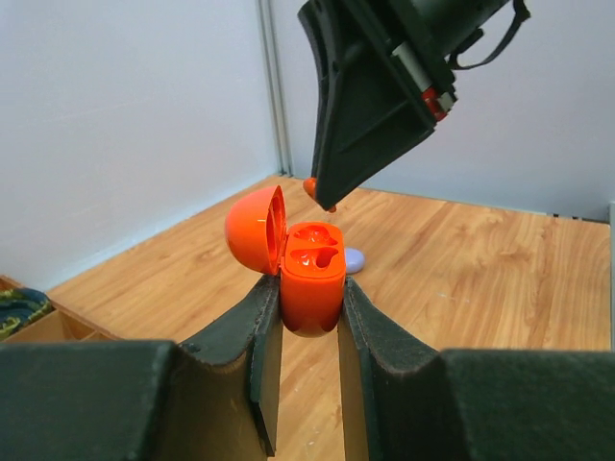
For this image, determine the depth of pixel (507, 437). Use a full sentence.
In camera coordinates, pixel (507, 437) has a depth of 2.9 centimetres.
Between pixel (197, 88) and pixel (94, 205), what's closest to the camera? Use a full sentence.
Comparing pixel (197, 88) with pixel (94, 205), the nearer to the camera is pixel (94, 205).
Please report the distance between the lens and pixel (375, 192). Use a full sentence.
Looking through the camera, pixel (375, 192) is about 80.7 centimetres away.
